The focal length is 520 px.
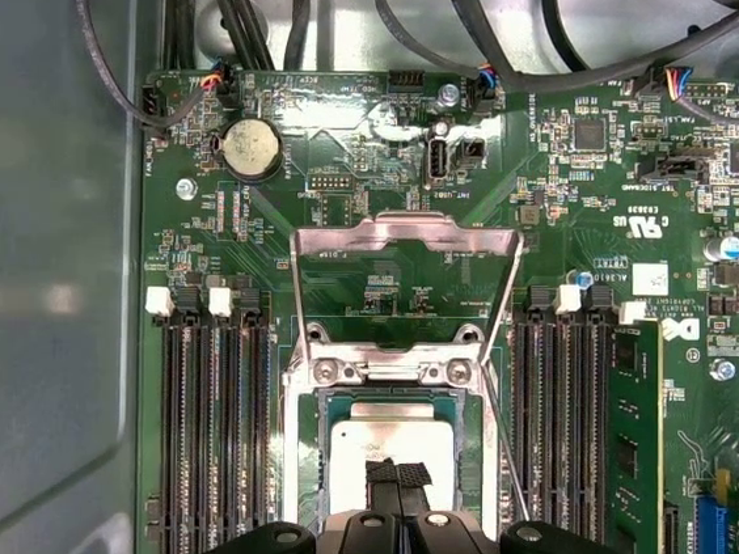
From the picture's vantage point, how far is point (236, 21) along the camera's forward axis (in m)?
0.199

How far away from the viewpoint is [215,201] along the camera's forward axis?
0.186 meters

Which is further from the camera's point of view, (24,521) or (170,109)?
(170,109)

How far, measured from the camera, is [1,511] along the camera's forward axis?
0.116 m

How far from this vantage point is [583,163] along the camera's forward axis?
190 mm

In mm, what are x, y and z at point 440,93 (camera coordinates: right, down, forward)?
(26, -67, 189)

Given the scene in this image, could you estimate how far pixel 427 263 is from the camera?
0.614 feet

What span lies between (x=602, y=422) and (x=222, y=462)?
135mm

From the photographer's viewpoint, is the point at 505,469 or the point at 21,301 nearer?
the point at 21,301

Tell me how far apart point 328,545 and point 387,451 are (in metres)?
0.070

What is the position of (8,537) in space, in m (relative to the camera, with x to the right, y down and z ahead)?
(-0.085, 0.061, 0.119)

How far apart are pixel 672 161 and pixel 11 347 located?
20.8cm

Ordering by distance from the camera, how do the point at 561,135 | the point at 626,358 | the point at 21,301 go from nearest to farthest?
the point at 21,301, the point at 626,358, the point at 561,135

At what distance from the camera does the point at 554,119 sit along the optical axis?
19.0cm

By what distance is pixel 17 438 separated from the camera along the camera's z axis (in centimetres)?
12.2

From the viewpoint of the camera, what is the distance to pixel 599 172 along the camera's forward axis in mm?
190

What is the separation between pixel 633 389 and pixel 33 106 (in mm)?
190

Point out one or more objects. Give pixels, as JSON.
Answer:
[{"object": "cpu cover", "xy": [402, 233]}]
